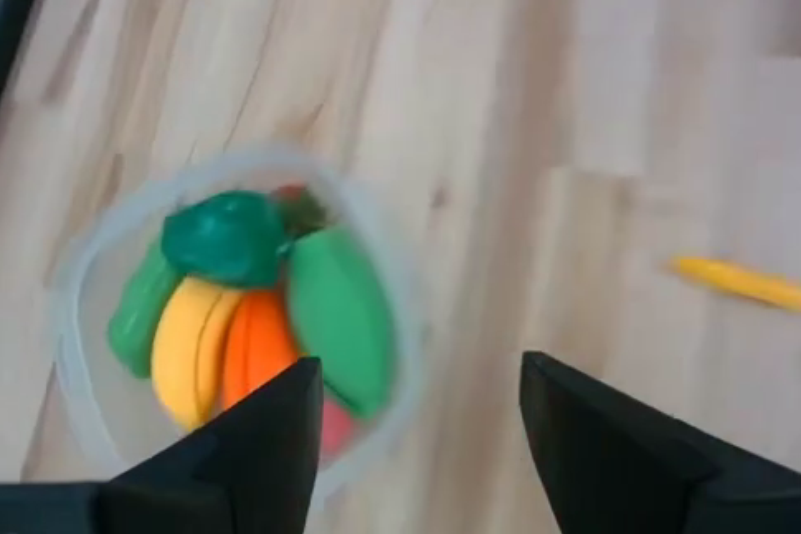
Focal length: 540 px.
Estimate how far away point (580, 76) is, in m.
0.301
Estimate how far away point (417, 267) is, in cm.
29.5
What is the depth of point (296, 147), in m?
0.319
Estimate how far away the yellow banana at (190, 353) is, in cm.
27.8
